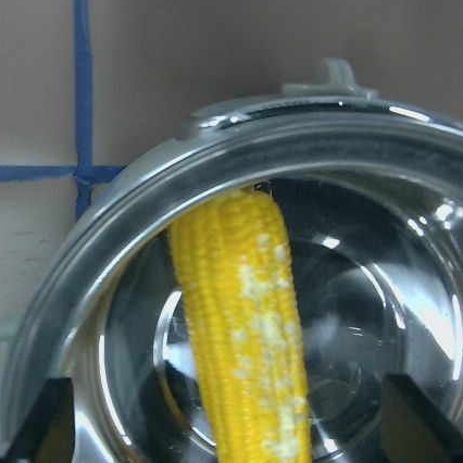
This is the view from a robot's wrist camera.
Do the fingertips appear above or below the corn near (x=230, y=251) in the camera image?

below

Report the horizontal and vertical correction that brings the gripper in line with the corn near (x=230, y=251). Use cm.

0.6 centimetres right, 3.5 centimetres up

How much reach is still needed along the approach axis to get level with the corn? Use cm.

4.7 centimetres

